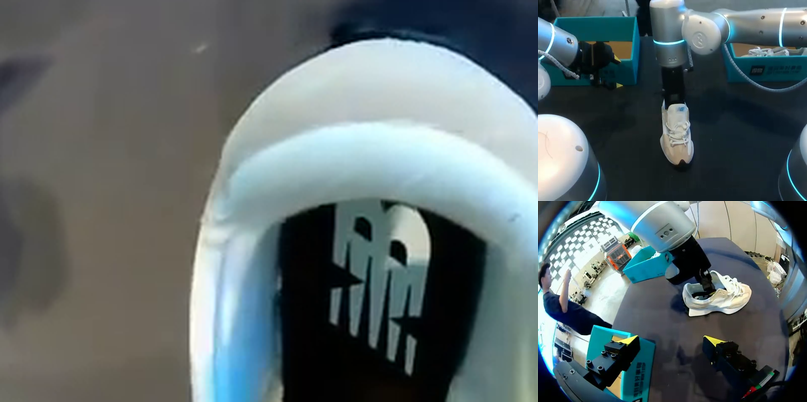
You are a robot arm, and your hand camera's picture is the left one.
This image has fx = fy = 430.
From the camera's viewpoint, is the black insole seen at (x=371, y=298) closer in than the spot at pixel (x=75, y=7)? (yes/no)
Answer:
Yes
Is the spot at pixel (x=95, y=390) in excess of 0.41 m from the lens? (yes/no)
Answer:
No
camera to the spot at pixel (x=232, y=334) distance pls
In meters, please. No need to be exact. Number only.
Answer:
0.09
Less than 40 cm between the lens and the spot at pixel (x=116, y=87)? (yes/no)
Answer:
Yes
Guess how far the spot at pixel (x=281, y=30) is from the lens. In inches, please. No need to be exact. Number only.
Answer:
6
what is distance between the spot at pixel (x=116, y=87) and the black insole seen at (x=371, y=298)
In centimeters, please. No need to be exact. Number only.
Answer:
14
